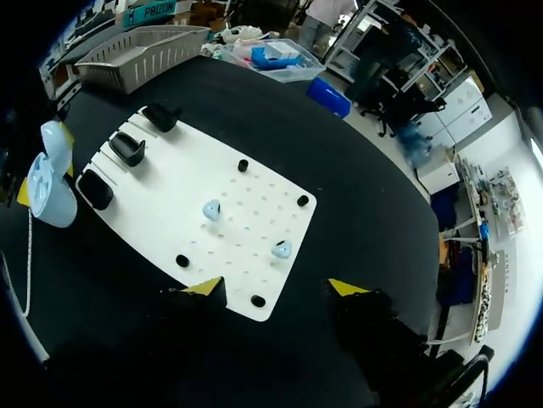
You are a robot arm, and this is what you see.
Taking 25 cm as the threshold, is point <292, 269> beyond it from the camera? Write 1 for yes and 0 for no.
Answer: 0
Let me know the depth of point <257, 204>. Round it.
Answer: 20 cm.
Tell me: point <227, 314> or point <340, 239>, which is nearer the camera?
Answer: Point <227, 314>.
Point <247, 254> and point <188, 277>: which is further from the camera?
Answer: Point <247, 254>.
